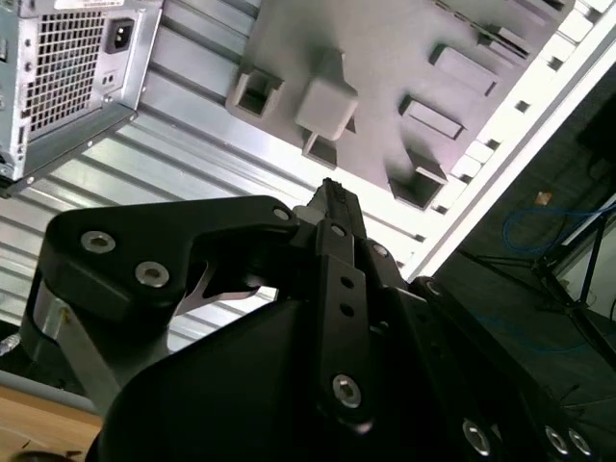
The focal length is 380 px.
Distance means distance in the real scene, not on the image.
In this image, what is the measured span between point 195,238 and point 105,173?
0.356 metres

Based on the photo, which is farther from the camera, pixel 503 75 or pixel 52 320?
pixel 503 75

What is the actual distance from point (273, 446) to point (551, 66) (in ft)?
1.238

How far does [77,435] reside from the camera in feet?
2.752

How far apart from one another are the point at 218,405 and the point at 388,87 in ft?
1.040

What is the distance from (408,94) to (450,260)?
1.180m

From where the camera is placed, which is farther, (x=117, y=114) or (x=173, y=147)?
(x=173, y=147)

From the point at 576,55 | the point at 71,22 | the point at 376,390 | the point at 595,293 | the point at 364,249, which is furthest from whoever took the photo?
the point at 595,293

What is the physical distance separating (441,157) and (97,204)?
0.361 meters

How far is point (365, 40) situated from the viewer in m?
0.310

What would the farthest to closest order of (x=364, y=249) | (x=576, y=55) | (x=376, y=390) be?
(x=576, y=55), (x=364, y=249), (x=376, y=390)

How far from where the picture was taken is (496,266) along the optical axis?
1.332 metres

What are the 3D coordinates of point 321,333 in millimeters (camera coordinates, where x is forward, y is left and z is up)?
(76, -3, -21)

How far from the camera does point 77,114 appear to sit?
27.9 cm

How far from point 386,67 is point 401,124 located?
0.052m

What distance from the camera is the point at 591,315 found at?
135.1cm

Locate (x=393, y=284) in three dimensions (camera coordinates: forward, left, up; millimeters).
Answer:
(114, -26, -17)

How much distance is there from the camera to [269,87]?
319 millimetres

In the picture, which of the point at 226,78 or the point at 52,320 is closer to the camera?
the point at 52,320

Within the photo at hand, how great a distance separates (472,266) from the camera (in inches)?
55.17

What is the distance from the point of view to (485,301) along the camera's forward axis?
148.5 cm

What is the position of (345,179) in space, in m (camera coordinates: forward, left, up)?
(0.380, -0.038, 0.048)

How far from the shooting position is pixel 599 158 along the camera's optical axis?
1.168 metres
